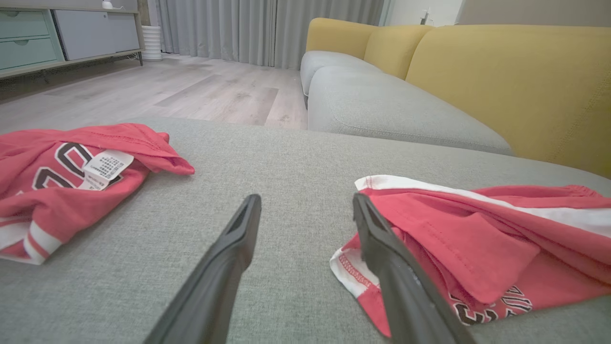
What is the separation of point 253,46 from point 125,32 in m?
1.59

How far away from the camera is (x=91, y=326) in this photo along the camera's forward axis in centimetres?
12.8

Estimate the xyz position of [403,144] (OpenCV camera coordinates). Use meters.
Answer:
(0.175, -0.068, 0.420)

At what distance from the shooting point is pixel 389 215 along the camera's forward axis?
0.20m

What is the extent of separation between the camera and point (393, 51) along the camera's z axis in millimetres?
1703

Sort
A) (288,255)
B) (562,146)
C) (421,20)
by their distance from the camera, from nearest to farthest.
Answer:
(288,255), (562,146), (421,20)

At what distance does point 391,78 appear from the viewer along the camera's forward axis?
48.27 inches

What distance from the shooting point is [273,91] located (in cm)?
217.0

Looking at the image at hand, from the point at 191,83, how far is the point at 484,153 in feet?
7.27

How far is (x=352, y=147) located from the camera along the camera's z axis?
36.1cm

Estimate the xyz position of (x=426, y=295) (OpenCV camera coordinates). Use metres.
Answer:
(0.031, 0.030, 0.060)

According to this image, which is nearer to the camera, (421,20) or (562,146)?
(562,146)

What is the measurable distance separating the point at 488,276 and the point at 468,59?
3.724 feet

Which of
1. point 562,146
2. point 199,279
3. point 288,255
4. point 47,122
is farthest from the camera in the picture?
point 47,122

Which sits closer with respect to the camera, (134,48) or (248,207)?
(248,207)

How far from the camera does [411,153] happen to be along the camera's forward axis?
0.37 meters

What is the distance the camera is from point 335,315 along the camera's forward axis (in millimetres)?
149

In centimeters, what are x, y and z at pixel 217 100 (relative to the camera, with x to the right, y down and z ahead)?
(-64.6, -59.8, 169.6)

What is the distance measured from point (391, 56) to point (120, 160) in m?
1.97

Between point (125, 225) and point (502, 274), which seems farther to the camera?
point (125, 225)

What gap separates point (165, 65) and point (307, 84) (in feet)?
5.89

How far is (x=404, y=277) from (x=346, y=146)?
1.032ft

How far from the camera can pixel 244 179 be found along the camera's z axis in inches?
9.87
